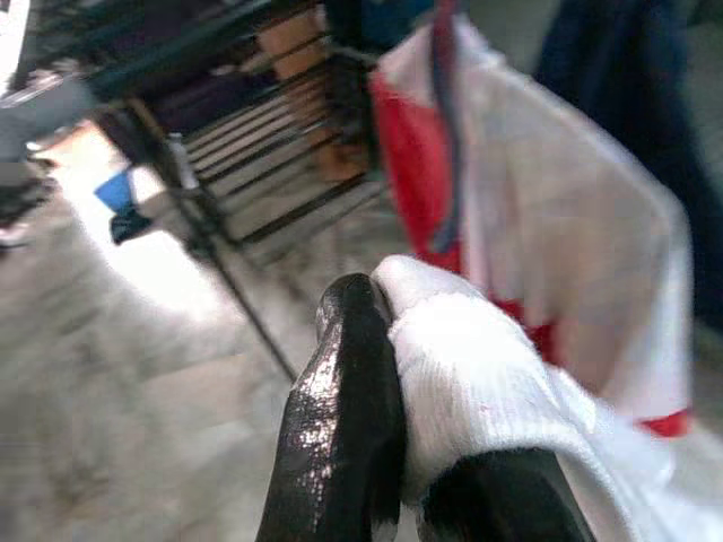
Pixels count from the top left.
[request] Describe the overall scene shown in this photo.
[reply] Two black gripper fingers hold a piece of white fabric in the foreground. Behind them, a blurry white and red cloth hangs on the right, and a dark slatted metal rack stands on a grayish floor. A bright patch of light falls on the floor at the left.
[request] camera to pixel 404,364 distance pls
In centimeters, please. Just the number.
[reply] 6.3
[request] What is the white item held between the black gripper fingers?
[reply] A piece of white fabric
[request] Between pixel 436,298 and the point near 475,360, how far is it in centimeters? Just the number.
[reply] 1.3
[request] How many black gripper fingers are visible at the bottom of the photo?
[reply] Two
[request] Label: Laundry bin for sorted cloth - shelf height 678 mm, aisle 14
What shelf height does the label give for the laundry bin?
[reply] 678 mm
